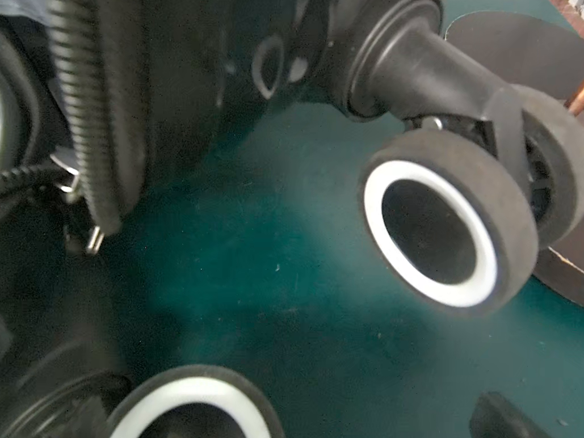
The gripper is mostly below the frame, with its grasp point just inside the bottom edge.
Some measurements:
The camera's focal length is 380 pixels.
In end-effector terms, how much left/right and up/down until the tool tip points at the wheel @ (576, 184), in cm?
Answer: Shift 8.2 cm to the right and 4.7 cm up.
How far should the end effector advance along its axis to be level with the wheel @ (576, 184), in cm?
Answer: Still 3.3 cm.
